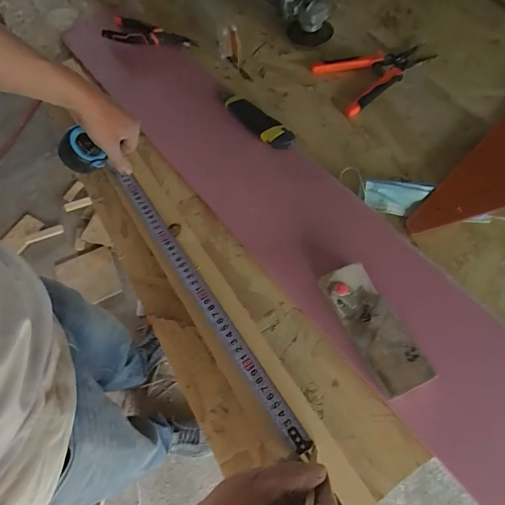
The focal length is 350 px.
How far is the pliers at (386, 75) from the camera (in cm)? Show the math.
Opposite edges: (347, 117), (434, 54)
Actual span across the line of sight ~ 18.5 cm
Span in pixels = sqrt((434 - 347)**2 + (117 - 54)**2) = 107 px
Distance from the camera = focal length * actual span / span in pixels = 350 * 18.5 / 107 = 60.5 cm
